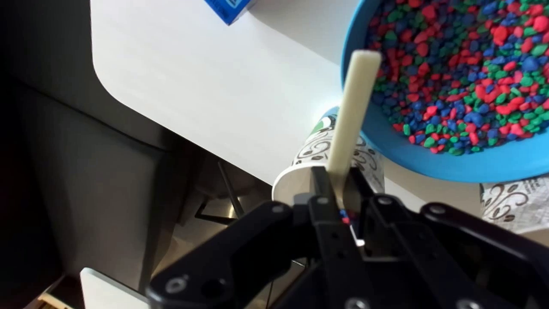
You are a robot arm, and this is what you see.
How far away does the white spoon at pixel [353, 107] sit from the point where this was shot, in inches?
5.3
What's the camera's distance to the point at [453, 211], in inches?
4.7
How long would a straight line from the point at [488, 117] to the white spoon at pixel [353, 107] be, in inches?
6.0
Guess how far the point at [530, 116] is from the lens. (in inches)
8.6
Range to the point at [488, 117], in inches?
9.0
